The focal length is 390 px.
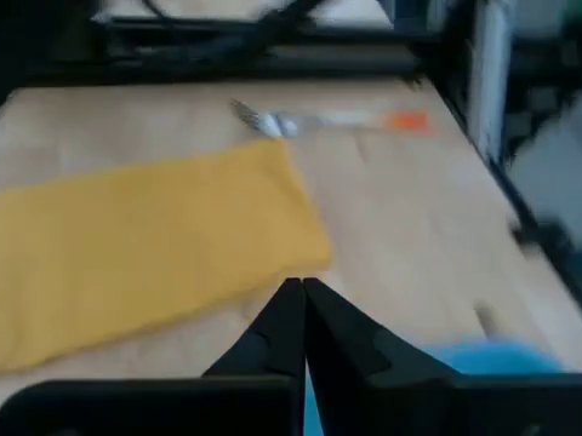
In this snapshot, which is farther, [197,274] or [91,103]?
[91,103]

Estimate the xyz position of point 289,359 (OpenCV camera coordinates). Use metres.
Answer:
(0.000, 0.023, 0.063)

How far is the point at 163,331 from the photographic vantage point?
8.49 inches

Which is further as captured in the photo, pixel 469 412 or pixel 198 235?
pixel 198 235

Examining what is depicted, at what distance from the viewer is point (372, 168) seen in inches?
12.67

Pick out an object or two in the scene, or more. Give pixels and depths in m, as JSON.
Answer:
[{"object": "napkin", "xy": [125, 259], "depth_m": 0.230}]

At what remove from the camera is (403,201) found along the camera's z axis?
0.31m

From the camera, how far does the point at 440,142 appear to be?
0.36 meters

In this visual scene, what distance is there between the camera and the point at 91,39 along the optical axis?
0.31 metres

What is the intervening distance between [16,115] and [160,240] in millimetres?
145

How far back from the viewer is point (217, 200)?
0.858ft

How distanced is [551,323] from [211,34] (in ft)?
1.12

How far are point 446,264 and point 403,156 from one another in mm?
99

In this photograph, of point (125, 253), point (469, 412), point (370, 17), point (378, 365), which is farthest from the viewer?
point (370, 17)

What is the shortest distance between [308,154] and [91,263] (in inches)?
6.94

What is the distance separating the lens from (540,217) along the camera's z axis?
0.34 m

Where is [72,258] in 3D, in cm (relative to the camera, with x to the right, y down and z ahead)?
(-13.0, 2.4, 22.3)

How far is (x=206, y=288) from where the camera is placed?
23.1 centimetres
